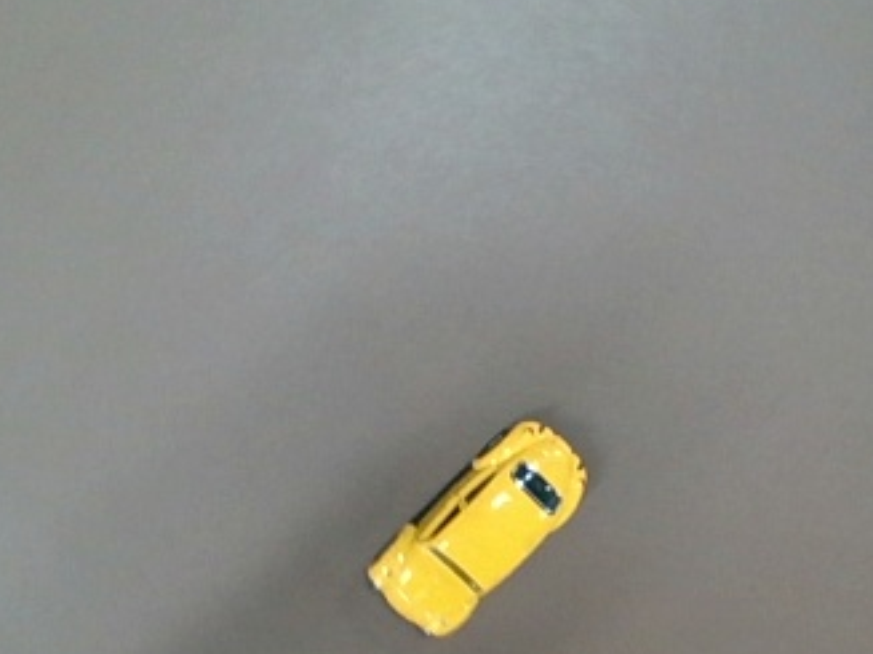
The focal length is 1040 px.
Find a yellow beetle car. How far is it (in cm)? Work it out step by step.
Location: (519, 495)
Edges: (399, 609), (565, 443)
Size in the image = √((565 − 399)² + (609 − 443)²) = 235 px
Physical size ≈ 10.4 cm
Distance from the camera = focal length × physical size ÷ size in the image = 1040 × 10.4 ÷ 235 = 46.0 cm
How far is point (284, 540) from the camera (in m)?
0.471
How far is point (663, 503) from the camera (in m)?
0.487
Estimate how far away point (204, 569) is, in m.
0.470
